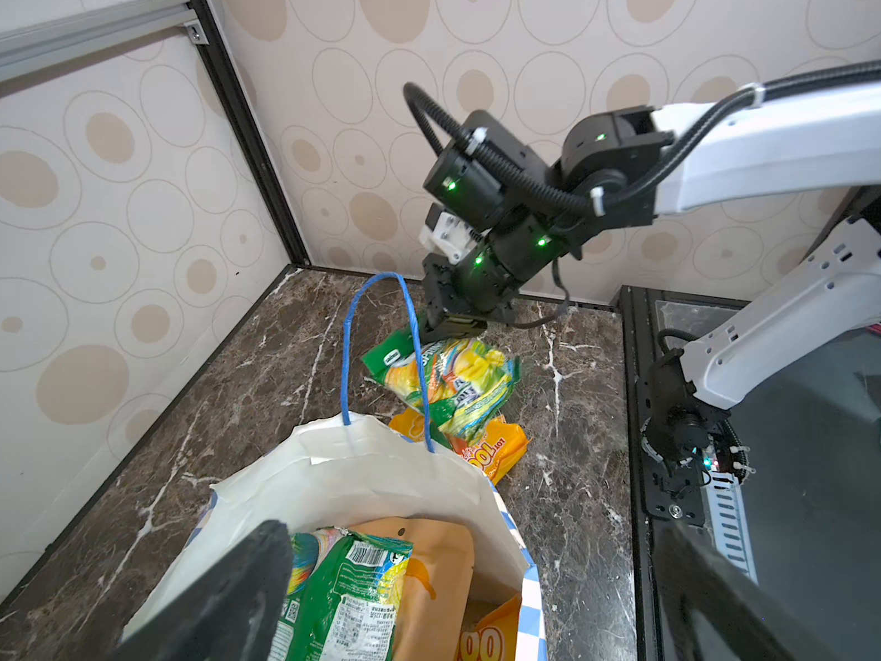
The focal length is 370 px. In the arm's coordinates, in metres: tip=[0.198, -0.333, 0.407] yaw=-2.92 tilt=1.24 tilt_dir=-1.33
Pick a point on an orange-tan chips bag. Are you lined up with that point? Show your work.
Orange-tan chips bag: at (435, 576)
Where the gripper would land, going straight down: below the picture
Error right in the picture ≈ -0.043 m
Error up in the picture ≈ 0.050 m
Picture right, in the arm's axes = (cos(yaw), sin(yaw)) = (cos(-2.92), sin(-2.92)) = (-0.976, -0.220)
Picture up, in the arm's axes = (-sin(yaw), cos(yaw)) = (0.220, -0.976)
Move = error right × picture right + error up × picture up = -0.043 × (-0.976, -0.220) + 0.050 × (0.220, -0.976) = (0.053, -0.039) m
New position = tip + move = (0.198, -0.333) + (0.053, -0.039) = (0.251, -0.372) m
Distance to move = √(0.053² + (-0.039)²) = 0.066 m
Lined up (within 0.02 m)? 0.066 ≥ 0.02, so no
